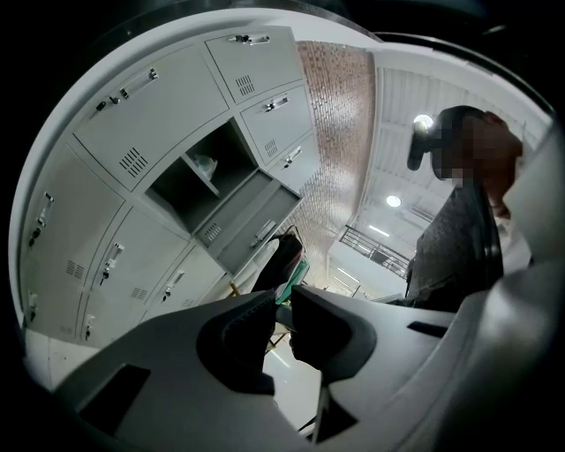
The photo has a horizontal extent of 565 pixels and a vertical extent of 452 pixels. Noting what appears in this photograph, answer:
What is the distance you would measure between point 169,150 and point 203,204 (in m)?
0.302

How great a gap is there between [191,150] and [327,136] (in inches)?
63.90

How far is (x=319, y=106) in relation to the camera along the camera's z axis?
3.779ft

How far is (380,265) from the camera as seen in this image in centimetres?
380.9

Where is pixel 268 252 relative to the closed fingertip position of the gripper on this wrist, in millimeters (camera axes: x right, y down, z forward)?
(-151, 204, 1145)

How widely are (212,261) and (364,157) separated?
401.8 centimetres

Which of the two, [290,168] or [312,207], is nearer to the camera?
[290,168]

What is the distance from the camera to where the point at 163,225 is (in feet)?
1.265

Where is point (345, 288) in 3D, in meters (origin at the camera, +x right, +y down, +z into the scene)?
(2.391, 2.445, 4.615)

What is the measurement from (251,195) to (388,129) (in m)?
4.073

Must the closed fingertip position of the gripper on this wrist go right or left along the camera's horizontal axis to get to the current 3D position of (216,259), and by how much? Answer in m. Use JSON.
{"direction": "left", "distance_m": 0.262}

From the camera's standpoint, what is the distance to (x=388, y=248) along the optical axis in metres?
4.058

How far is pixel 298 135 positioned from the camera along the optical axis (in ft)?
2.161

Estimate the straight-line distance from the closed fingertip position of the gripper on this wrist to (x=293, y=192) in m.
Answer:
0.494

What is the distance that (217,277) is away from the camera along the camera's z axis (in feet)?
2.324

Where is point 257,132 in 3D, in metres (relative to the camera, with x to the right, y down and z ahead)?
(-0.112, -0.390, 0.491)

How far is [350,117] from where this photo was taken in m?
1.697

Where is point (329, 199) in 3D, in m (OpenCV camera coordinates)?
(0.926, -0.512, 2.585)

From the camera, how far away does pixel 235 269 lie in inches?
18.18

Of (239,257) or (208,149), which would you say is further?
(208,149)

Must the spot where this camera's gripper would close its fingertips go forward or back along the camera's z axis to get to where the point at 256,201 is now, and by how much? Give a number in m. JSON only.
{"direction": "forward", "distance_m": 0.427}

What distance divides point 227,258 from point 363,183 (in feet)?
16.430

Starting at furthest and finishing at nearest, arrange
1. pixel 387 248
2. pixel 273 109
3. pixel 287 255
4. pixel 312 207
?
pixel 387 248 → pixel 312 207 → pixel 287 255 → pixel 273 109

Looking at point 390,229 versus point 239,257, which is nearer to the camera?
point 239,257

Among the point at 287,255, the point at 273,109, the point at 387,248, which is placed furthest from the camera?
the point at 387,248

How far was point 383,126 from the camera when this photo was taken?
8.078ft

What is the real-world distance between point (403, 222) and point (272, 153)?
17.741ft
